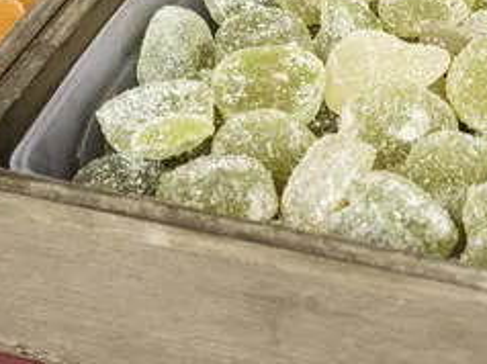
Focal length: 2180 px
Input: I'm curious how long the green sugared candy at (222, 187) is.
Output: approx. 2.7 cm
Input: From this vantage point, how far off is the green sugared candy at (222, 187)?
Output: approx. 49.1 cm
